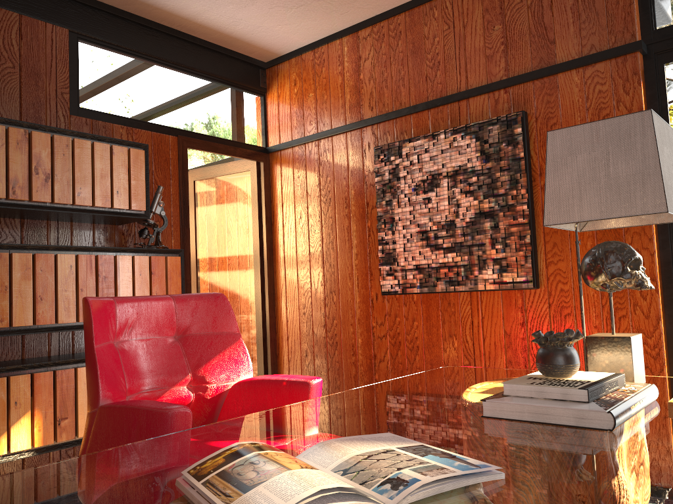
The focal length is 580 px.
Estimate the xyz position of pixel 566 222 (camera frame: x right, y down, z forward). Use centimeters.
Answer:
(64, -8, 161)

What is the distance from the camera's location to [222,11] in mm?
3349

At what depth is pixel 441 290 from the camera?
122 inches

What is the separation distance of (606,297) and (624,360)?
112 cm

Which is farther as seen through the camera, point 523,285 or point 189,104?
point 189,104

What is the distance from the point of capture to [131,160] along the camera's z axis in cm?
292

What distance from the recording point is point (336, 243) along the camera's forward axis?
3.66 metres

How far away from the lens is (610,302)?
5.48 feet

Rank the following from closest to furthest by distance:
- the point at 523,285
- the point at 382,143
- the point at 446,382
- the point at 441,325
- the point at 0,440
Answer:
1. the point at 446,382
2. the point at 0,440
3. the point at 523,285
4. the point at 441,325
5. the point at 382,143

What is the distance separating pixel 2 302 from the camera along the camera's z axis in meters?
2.41

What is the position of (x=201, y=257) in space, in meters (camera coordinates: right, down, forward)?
(-1.00, 0.04, 4.32)

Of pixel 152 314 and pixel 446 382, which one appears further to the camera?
pixel 152 314

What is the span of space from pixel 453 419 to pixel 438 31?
8.22 feet

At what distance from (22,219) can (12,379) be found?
2.64 ft

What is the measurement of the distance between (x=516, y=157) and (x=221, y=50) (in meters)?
2.08

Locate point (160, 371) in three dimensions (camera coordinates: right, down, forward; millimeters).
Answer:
(-628, 426, 2083)

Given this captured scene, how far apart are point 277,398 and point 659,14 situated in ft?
7.66

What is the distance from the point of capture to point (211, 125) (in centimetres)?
375

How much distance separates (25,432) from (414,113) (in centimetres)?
248

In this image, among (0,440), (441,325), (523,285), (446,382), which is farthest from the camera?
(441,325)

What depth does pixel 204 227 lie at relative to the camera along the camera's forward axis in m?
4.31

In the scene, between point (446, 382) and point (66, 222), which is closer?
point (446, 382)

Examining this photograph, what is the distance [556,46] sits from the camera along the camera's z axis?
2.79 m
